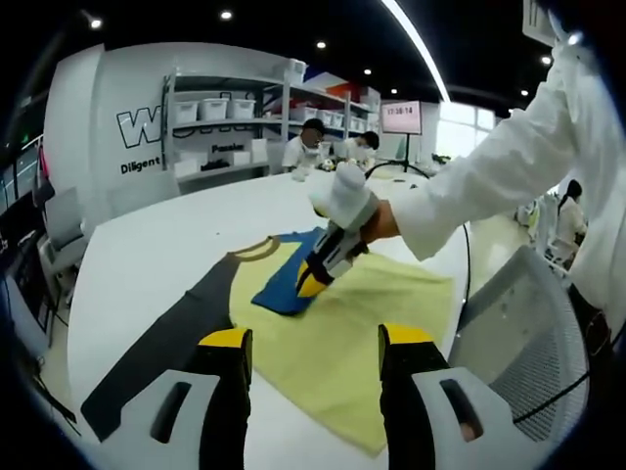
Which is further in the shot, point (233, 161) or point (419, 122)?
point (233, 161)

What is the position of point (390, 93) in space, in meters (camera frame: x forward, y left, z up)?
(4.559, -2.037, 3.946)

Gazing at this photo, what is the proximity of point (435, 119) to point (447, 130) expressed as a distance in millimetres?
441

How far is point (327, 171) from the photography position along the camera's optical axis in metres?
1.499

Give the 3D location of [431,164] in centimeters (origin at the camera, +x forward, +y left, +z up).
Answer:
(324.0, -209.1, 130.0)

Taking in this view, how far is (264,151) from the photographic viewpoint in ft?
7.848

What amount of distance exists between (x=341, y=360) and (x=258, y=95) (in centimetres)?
338.4

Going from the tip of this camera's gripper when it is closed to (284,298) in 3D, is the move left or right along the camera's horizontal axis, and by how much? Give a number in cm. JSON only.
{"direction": "left", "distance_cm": 5.3}

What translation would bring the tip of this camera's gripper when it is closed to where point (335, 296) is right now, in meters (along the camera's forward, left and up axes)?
(0.216, -0.033, -0.053)

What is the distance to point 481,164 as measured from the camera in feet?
0.647

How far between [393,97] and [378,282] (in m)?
6.101

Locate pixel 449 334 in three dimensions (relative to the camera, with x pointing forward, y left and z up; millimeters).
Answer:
(250, -206, -155)

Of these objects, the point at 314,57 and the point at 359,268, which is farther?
the point at 314,57

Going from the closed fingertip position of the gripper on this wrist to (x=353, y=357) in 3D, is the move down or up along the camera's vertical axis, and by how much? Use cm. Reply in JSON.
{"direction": "down", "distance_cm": 10.8}

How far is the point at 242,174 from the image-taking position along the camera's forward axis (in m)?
2.652

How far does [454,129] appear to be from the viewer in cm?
408.6

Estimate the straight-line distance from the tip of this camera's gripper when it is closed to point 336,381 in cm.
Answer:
14.7

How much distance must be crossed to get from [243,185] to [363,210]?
95.6cm

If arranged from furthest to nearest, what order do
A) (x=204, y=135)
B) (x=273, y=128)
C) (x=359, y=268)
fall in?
(x=273, y=128) → (x=204, y=135) → (x=359, y=268)

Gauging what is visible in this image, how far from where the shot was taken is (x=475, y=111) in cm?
347.3

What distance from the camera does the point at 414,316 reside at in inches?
11.53

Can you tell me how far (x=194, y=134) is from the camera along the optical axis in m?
2.070

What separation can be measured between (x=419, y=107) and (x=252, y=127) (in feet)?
7.525

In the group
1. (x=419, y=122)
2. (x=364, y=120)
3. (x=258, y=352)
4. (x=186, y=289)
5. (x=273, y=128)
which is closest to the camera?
(x=258, y=352)

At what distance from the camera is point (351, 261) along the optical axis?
0.287 meters

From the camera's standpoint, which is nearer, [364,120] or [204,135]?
[204,135]

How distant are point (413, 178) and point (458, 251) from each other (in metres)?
1.226
